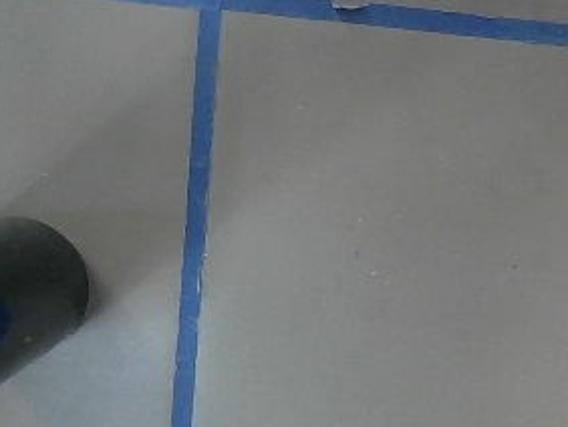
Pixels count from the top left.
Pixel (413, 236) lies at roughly 44 centimetres from the camera.
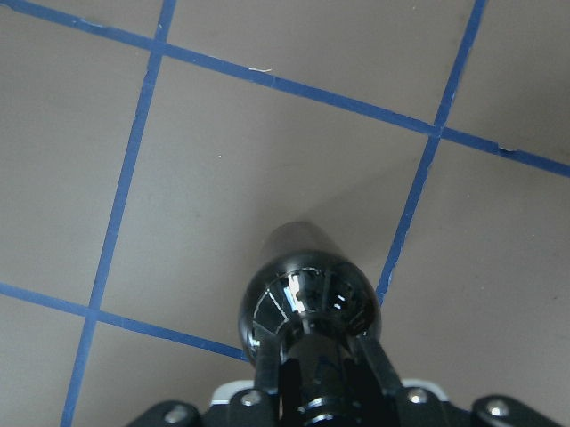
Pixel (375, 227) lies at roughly 36 centimetres from the camera.
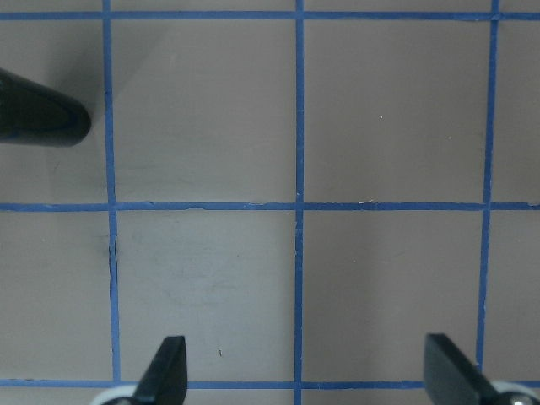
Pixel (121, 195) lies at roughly 50 centimetres from the camera.
